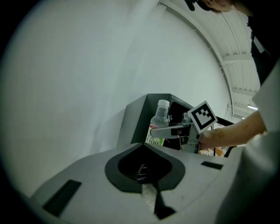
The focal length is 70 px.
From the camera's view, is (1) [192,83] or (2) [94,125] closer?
(2) [94,125]

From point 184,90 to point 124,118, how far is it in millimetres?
839

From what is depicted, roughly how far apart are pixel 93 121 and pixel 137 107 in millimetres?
434

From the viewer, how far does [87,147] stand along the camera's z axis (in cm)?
52.4

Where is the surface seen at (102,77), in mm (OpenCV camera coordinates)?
(-298, -257, 434)

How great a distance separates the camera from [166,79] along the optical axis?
2.222 feet

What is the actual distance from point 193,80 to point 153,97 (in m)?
0.832

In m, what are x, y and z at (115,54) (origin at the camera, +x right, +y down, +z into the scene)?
(-0.207, -0.458, 0.406)

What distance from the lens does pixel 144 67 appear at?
0.584 metres

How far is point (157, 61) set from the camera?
1.950 feet

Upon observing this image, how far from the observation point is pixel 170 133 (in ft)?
0.567

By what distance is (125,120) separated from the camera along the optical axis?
2.218 feet

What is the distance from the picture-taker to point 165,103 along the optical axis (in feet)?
0.716

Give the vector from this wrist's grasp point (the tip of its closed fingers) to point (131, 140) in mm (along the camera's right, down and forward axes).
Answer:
(-119, 294, 629)

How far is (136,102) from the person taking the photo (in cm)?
66.1

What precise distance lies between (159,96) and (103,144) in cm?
69.7

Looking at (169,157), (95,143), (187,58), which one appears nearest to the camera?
(169,157)

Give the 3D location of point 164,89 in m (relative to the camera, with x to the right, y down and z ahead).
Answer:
(0.265, -0.244, 0.703)

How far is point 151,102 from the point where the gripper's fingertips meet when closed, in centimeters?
43.8

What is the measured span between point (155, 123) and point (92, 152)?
2.579ft

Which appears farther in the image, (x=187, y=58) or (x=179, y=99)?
(x=187, y=58)

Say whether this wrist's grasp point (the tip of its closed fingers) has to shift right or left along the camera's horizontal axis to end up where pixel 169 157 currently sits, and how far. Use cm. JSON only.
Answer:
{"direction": "right", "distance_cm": 2.4}

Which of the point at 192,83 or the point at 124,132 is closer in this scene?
the point at 124,132

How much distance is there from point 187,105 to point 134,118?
49.8cm

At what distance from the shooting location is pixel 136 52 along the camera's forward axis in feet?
1.581

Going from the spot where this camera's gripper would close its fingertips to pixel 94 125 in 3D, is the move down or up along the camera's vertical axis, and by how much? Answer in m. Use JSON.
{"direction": "down", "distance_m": 0.071}

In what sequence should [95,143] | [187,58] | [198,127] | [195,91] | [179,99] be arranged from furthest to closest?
[195,91] → [187,58] → [95,143] → [179,99] → [198,127]
